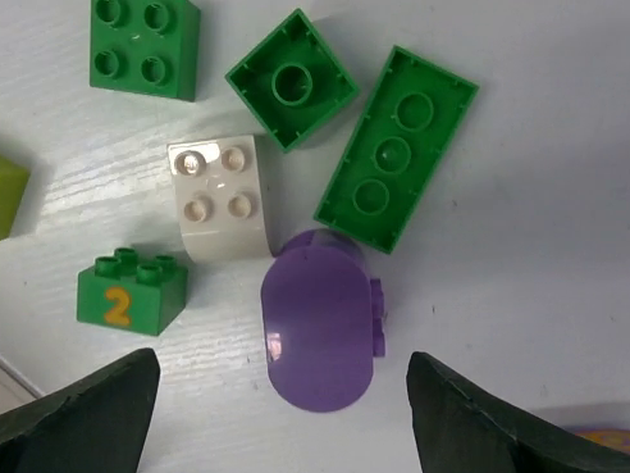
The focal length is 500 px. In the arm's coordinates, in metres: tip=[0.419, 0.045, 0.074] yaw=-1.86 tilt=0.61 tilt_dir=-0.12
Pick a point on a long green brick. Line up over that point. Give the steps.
Long green brick: at (414, 113)
Where the gripper would land: (293, 330)
Gap right in the image ≈ 0.039 m
Gap up in the image ≈ 0.073 m
Image right, in the arm's axes = (cos(yaw), sin(yaw)) = (cos(-1.86), sin(-1.86)) = (-0.285, -0.958)
Image up, in the arm's axes = (-sin(yaw), cos(yaw)) = (0.958, -0.285)
Move = gap right × image right + gap up × image up = 0.039 × (-0.285, -0.958) + 0.073 × (0.958, -0.285) = (0.059, -0.058) m
Target = tip + move = (0.419, 0.045) + (0.059, -0.058) = (0.478, -0.013) m
Distance to move = √(0.059² + (-0.058)²) = 0.083 m
Lined up before the move (within 0.02 m)? 0.083 ≥ 0.02, so no
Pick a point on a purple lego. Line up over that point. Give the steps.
Purple lego: at (323, 303)
Where the gripper would land: (293, 330)
Gap right in the image ≈ 0.010 m
Gap up in the image ≈ 0.010 m
Image right, in the arm's axes = (cos(yaw), sin(yaw)) = (cos(-1.86), sin(-1.86)) = (-0.285, -0.958)
Image up, in the arm's axes = (-sin(yaw), cos(yaw)) = (0.958, -0.285)
Move = gap right × image right + gap up × image up = 0.010 × (-0.285, -0.958) + 0.010 × (0.958, -0.285) = (0.007, -0.012) m
Target = tip + move = (0.419, 0.045) + (0.007, -0.012) = (0.426, 0.033) m
Distance to move = √(0.007² + (-0.012)²) = 0.014 m
Lined up before the move (within 0.02 m)? 0.014 < 0.02, so yes
